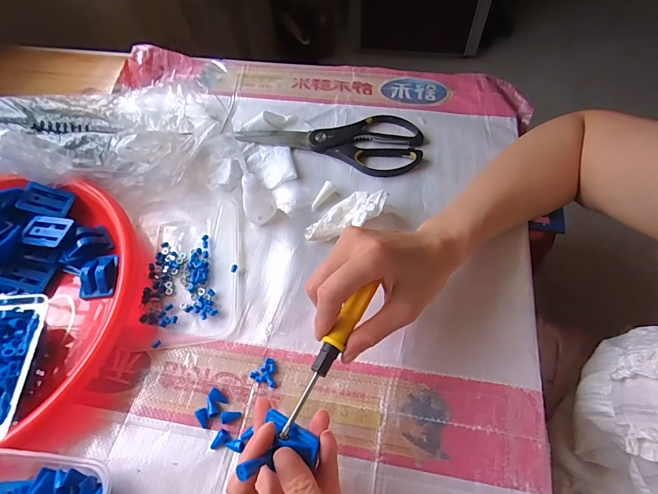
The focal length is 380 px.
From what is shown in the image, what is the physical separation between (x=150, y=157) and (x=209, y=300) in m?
0.174

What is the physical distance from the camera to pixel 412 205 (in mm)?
417

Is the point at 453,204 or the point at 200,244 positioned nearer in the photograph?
the point at 453,204

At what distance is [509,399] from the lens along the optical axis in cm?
31.2

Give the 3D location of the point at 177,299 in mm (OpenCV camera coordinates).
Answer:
(-150, 52, 374)

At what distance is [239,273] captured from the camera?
1.273 feet

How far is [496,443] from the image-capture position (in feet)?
0.973

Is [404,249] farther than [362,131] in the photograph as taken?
No

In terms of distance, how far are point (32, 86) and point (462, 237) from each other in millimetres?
666

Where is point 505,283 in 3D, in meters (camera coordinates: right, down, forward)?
(0.171, 0.035, 0.366)

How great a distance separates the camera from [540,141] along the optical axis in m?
0.398

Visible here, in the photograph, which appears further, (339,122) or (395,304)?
(339,122)

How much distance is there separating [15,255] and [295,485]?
1.155ft

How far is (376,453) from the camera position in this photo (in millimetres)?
300

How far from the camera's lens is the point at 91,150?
410 millimetres

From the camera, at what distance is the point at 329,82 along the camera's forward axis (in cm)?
52.3

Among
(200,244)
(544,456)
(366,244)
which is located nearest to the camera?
(366,244)

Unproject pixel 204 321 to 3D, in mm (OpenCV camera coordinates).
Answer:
(-119, 71, 363)

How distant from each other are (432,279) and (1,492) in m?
0.361

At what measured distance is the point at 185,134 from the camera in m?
0.448

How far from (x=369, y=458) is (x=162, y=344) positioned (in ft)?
0.687

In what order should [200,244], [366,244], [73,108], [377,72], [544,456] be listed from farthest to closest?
[377,72]
[73,108]
[200,244]
[544,456]
[366,244]

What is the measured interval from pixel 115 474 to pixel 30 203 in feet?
0.926
